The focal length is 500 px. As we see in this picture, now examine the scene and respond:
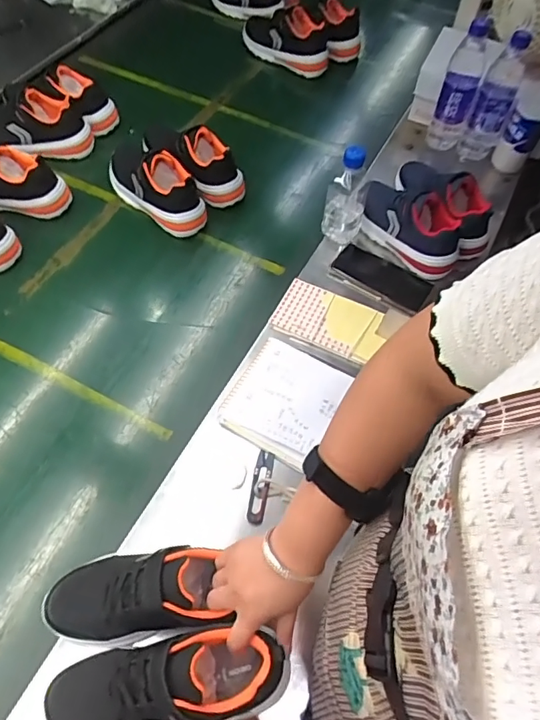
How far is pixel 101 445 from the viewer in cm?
72.3

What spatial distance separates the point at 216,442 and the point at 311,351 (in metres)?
0.202

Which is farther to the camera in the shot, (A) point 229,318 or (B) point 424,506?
(A) point 229,318

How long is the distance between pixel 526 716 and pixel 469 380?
8.09 inches

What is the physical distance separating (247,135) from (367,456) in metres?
1.009

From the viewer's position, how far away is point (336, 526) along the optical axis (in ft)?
1.457

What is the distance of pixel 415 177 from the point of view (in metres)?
0.916

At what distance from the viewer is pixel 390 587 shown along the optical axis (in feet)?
1.159

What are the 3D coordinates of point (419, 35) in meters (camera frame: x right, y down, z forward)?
(0.575, -1.245, 1.926)

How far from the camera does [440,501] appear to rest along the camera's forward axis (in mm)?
241

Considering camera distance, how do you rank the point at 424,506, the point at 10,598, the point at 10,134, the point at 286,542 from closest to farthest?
the point at 424,506, the point at 286,542, the point at 10,598, the point at 10,134

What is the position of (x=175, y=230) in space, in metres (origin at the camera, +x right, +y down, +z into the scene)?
(-0.173, -0.238, 0.922)

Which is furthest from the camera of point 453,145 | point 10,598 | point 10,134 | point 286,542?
point 453,145

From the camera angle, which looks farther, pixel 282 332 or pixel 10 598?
pixel 282 332

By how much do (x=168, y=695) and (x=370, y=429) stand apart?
296 mm

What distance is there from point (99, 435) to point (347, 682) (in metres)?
0.469

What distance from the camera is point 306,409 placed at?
70.4 cm

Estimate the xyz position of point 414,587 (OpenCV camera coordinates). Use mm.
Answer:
(77, 121, 269)

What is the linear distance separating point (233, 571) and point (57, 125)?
3.018 feet

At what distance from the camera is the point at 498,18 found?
1.019 m

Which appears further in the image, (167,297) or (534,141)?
(534,141)

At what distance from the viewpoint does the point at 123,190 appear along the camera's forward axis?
3.143 ft

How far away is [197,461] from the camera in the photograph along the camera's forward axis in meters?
0.665
